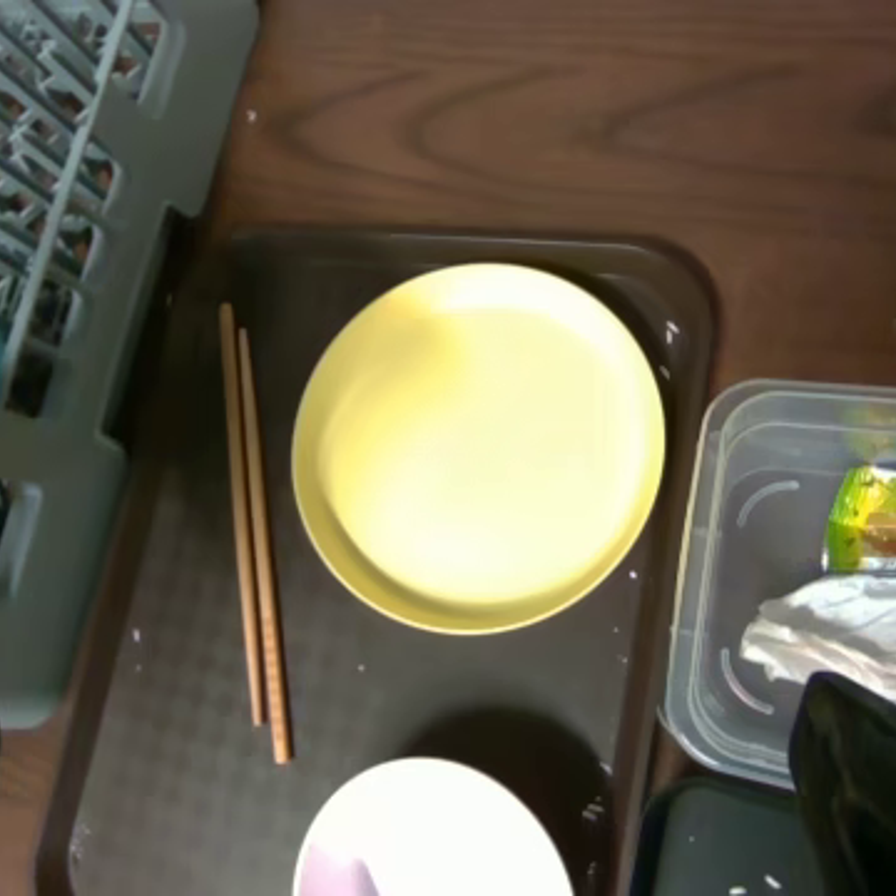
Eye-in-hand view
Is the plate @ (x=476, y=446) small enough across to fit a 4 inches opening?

No.

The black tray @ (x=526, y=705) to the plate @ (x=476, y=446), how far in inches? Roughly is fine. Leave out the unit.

5

